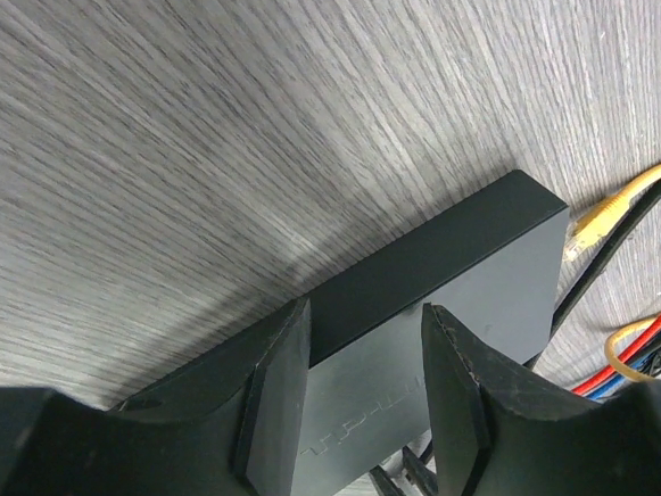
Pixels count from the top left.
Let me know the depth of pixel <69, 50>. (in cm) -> Depth: 9.2 cm.
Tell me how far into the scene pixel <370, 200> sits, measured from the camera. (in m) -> About 0.150 m.
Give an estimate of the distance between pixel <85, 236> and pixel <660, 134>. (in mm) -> Just about 227 mm.
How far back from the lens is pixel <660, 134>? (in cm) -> Its depth is about 20.7 cm.
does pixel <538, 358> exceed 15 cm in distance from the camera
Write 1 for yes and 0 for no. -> 1
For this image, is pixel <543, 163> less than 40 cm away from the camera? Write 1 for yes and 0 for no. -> 1
